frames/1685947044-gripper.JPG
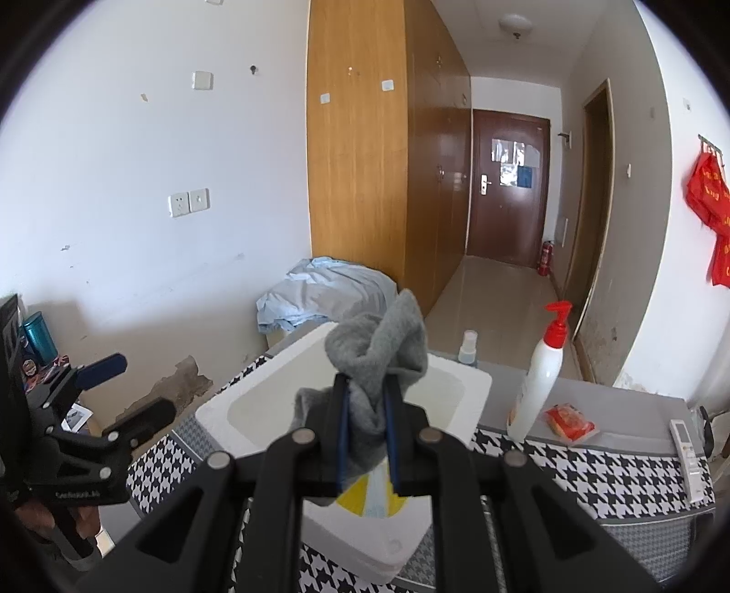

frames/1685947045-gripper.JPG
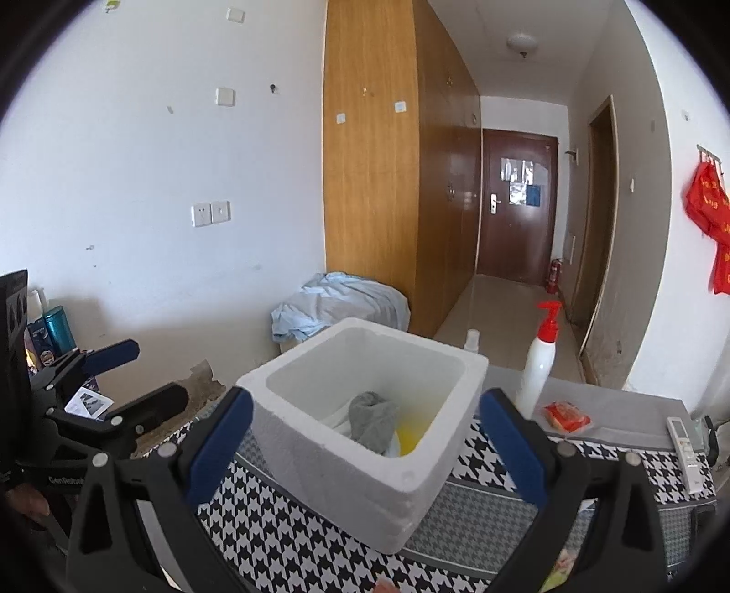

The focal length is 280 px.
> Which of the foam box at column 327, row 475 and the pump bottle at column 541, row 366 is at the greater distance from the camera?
the pump bottle
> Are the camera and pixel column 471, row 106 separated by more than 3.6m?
no
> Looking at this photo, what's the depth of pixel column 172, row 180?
0.77m
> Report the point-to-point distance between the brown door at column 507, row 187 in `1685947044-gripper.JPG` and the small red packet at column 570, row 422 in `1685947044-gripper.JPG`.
3.54m
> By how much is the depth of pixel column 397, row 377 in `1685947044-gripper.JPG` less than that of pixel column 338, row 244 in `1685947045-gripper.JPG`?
1.51m
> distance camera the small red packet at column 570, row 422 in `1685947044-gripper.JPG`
0.30m
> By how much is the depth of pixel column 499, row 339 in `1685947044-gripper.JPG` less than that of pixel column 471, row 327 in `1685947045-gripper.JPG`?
0.41m
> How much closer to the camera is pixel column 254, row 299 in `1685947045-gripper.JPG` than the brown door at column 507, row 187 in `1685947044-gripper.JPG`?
1.72m
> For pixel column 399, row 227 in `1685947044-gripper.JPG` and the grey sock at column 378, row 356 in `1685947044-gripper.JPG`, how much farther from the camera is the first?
1.23m
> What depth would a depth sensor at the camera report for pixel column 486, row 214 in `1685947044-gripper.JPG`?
3.28m
